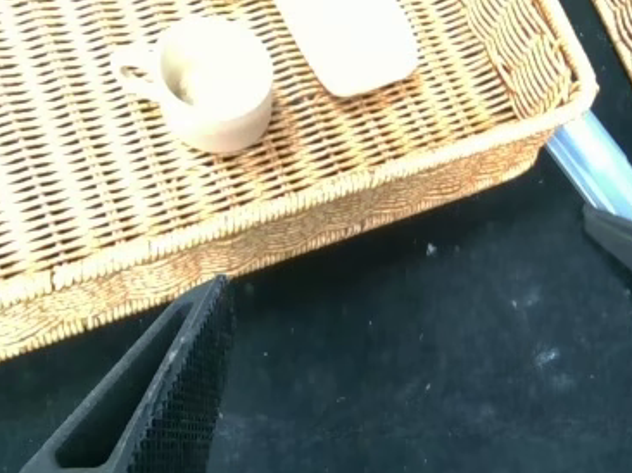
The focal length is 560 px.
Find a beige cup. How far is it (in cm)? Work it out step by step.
Position in the image: (201, 73)
Edge pixels: (164, 118), (249, 30)
Size in the image = √((249 - 164)² + (118 - 30)²) = 122 px
Actual size ≈ 5.9 cm
Depth = focal length · actual size / size in the image = 560 · 5.9 / 122 = 27.1 cm
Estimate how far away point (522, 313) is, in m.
0.317
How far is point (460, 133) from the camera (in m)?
0.329
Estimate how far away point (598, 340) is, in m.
0.324
